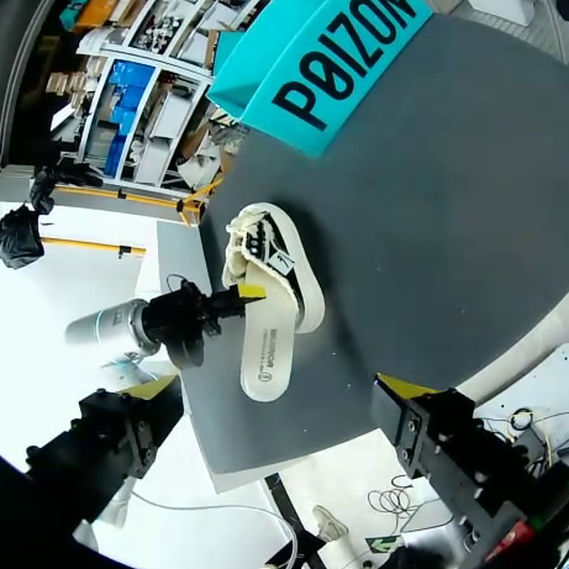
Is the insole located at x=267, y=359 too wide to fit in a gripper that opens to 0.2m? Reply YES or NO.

NO

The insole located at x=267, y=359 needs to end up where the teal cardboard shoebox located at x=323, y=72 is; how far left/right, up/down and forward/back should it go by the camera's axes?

0.078m to the right, 0.396m up, 0.057m back

